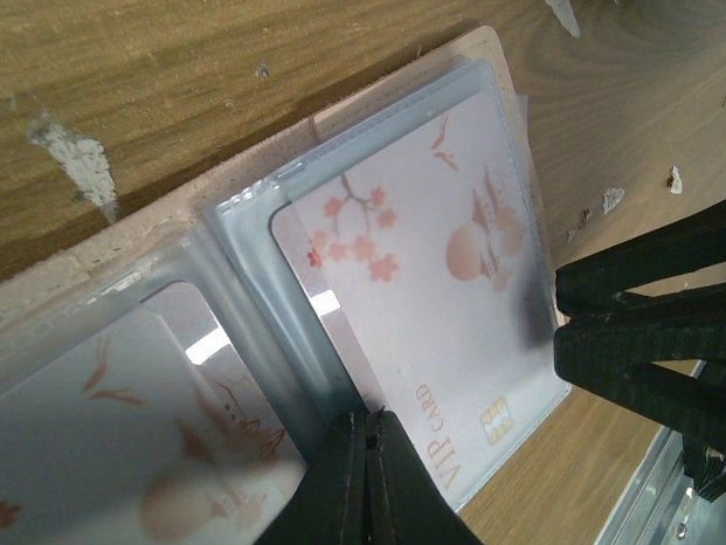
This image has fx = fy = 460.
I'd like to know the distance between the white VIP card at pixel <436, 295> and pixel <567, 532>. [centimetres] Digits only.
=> 14.5
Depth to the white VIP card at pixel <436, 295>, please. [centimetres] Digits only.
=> 9.7
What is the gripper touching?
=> A clear plastic card sleeve
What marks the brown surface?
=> Wood grain and pale chipped spots
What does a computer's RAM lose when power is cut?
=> Its stored data
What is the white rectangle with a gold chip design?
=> Card
